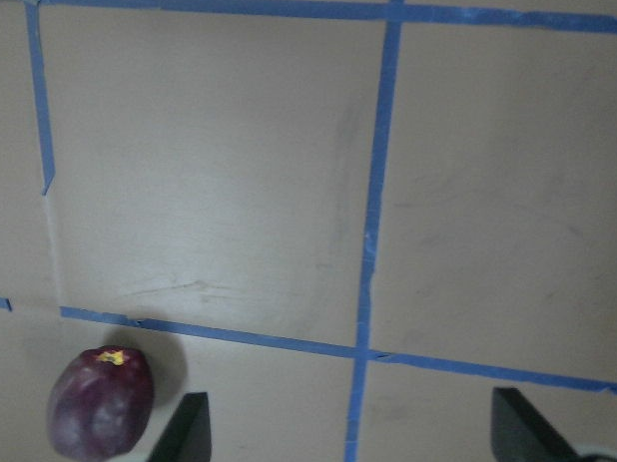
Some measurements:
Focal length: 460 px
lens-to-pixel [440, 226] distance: 310 mm.
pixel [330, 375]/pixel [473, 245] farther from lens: Pixel [330, 375].
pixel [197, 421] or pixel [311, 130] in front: Pixel [197, 421].
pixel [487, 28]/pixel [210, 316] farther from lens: Pixel [210, 316].
